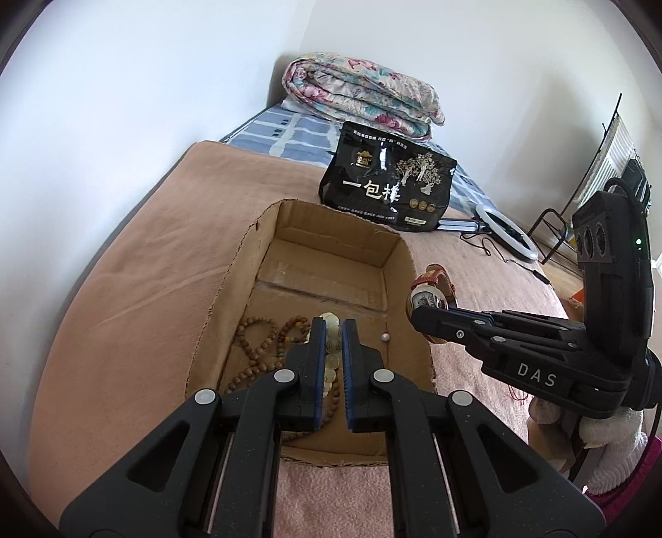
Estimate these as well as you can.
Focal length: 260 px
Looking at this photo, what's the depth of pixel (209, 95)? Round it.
Approximately 42 cm
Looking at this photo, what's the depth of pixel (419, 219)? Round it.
Approximately 45 cm
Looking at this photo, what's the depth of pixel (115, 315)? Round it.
Approximately 18 cm
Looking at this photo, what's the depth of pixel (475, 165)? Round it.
Approximately 158 cm
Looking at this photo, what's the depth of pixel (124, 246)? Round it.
Approximately 24 cm
